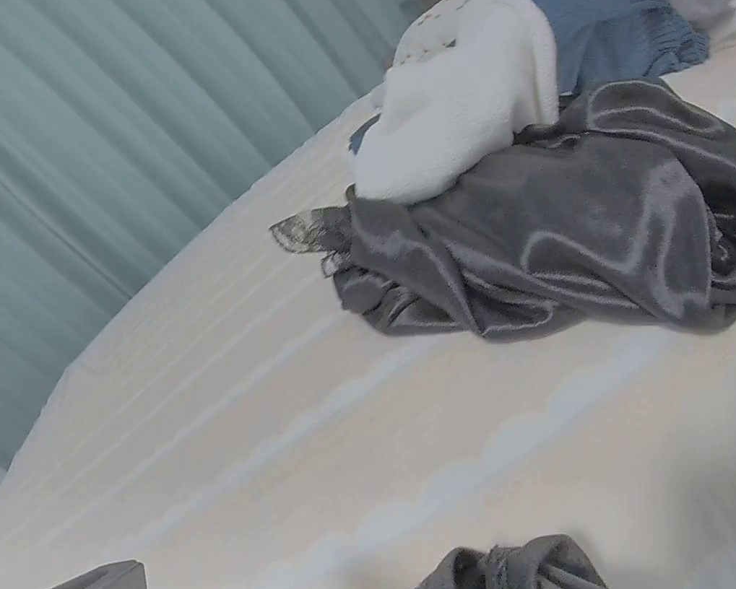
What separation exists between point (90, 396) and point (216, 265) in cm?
35.2

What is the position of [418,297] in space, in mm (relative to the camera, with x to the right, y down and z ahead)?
(26, 1, 197)

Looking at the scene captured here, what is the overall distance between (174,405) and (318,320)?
173 millimetres

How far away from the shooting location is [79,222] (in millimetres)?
1219

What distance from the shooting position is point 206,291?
20.75 inches

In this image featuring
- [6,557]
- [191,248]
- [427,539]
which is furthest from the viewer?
[191,248]

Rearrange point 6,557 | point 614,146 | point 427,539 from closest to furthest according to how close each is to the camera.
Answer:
point 427,539 → point 614,146 → point 6,557

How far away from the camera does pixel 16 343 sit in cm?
128.5

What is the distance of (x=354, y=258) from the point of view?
0.713 feet

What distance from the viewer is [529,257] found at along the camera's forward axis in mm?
150

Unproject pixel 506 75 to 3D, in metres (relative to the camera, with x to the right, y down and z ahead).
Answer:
(0.079, -0.123, 0.198)

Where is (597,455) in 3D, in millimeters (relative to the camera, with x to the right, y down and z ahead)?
(77, 48, 107)

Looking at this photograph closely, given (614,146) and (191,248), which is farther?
(191,248)

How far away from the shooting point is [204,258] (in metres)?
0.740

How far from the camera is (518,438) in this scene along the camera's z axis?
127mm

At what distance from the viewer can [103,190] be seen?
3.981ft

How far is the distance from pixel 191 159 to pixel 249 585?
1.444 metres

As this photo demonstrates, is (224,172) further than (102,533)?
Yes

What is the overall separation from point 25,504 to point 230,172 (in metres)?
1.243

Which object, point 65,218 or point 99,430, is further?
point 65,218

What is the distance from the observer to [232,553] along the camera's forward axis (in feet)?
0.486

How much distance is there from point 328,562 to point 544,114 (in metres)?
0.257

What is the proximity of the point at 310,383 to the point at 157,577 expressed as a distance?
6.08 inches
